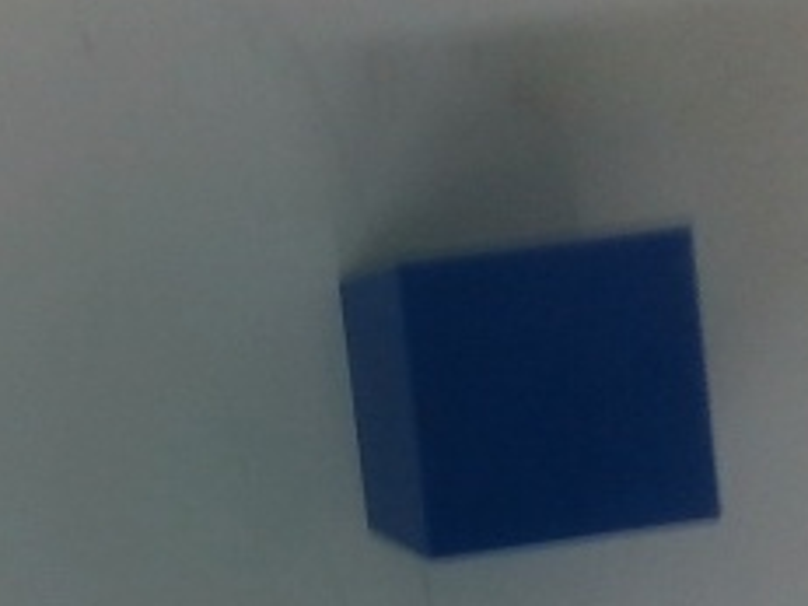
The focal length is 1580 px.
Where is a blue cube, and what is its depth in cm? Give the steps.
Pixel: (526, 348)
Opposite edges: (513, 249), (549, 537)
Size in pixels = sqrt((549 - 513)^2 + (537 - 249)^2) = 290 px
Real size ≈ 4.7 cm
Distance = focal length * real size / size in pixels = 1580 * 4.7 / 290 = 25.6 cm
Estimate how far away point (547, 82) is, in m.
0.30
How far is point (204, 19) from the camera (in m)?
0.30
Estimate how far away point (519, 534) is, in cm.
25.9
